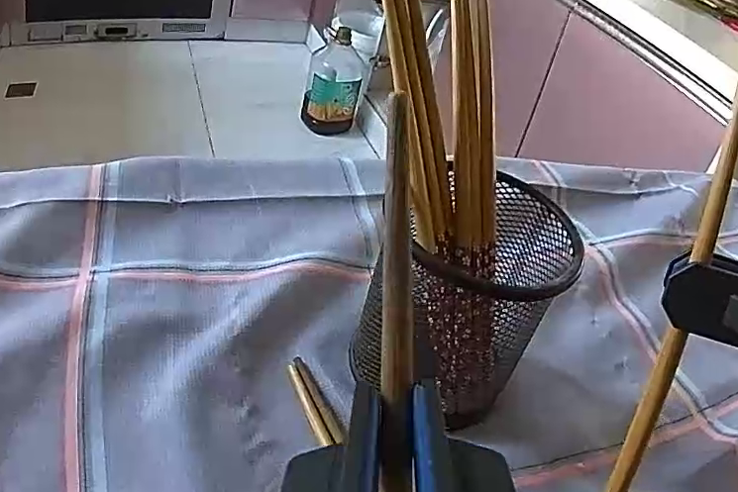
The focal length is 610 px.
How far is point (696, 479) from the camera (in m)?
0.284
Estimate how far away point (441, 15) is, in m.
1.669
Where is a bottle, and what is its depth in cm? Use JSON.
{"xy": [334, 94], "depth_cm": 183.2}
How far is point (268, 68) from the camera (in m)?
2.189
